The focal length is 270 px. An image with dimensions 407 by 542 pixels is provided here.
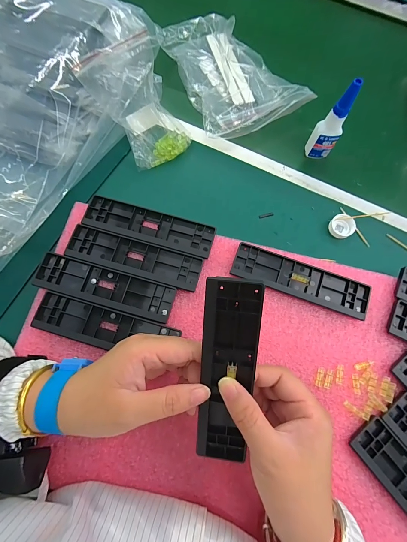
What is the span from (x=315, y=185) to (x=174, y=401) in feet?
1.099

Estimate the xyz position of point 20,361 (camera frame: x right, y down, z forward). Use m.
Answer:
(-0.168, 0.083, 0.245)

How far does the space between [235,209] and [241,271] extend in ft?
0.323

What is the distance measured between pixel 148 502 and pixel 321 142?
0.455 m

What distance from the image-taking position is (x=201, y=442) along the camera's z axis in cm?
22.8

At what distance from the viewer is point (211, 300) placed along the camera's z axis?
0.196m

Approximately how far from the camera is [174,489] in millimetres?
258

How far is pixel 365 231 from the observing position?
0.353m

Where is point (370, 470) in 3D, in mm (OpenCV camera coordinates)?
(167, 199, 265)

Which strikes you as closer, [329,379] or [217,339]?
[217,339]

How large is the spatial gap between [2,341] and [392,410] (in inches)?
16.54

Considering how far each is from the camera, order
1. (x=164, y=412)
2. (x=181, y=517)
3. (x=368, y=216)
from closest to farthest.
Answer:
(x=164, y=412) → (x=181, y=517) → (x=368, y=216)

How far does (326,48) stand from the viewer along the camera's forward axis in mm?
536

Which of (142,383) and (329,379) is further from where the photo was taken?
(329,379)

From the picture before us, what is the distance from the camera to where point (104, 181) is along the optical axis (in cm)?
36.7

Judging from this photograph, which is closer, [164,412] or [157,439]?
[164,412]

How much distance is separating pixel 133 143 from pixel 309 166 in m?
0.271

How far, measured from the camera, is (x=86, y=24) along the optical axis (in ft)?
1.103

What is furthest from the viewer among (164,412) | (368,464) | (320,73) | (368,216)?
(320,73)

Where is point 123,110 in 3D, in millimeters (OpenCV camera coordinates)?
(-108, -216, 357)

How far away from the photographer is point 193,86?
42.3 cm

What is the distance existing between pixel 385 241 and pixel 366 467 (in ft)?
0.865

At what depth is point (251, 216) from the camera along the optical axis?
36.1 cm
